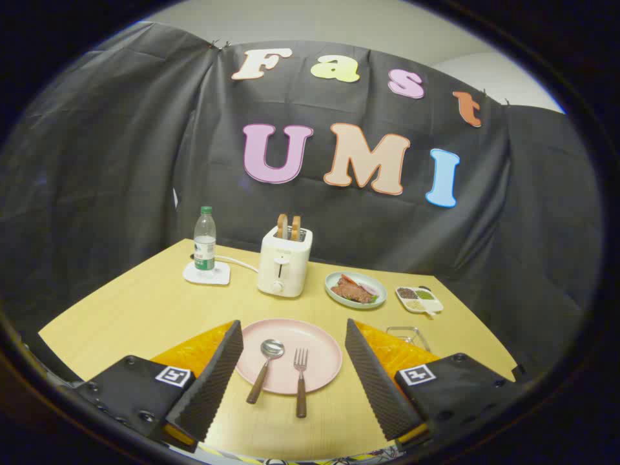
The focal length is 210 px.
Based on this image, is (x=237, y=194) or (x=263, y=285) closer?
(x=263, y=285)

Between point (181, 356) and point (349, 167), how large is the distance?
86.1cm

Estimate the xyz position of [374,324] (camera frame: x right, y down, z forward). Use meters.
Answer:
(0.169, 0.266, 0.473)

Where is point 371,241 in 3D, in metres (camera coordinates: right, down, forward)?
(0.265, 0.041, 0.880)

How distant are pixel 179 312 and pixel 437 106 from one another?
53.02 inches

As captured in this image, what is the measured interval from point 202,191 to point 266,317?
702mm

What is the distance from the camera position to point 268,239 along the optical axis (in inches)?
19.91

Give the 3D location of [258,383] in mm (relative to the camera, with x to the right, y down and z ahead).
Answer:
(-75, 262, 232)

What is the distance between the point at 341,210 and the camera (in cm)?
85.8

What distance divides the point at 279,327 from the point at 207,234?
321 mm

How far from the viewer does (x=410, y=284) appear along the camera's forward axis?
0.734 m

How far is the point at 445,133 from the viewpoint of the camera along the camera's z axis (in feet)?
2.423

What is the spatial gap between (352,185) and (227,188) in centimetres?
52.5

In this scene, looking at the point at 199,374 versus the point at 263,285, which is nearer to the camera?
the point at 199,374

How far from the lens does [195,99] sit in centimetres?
69.5

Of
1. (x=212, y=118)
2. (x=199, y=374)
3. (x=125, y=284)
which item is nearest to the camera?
(x=199, y=374)

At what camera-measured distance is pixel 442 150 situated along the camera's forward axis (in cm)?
76.2

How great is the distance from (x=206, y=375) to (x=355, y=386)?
0.337 meters

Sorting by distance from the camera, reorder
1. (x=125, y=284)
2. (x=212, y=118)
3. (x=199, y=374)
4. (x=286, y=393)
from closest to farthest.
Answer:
(x=199, y=374), (x=286, y=393), (x=125, y=284), (x=212, y=118)

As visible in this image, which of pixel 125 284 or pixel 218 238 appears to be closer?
pixel 125 284

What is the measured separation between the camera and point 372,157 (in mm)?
798

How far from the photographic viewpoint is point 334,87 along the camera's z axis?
0.724 meters

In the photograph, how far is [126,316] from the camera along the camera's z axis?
295 millimetres
